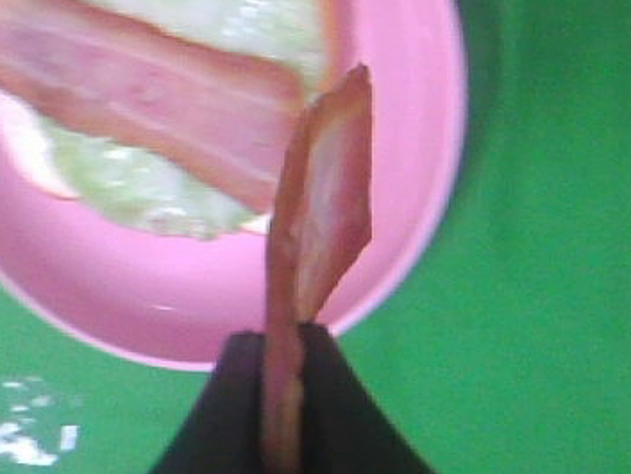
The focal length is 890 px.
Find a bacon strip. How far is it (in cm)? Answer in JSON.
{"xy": [100, 70], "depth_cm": 30.3}
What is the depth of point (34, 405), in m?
0.376
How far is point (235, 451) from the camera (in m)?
0.087
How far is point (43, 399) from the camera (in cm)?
37.4
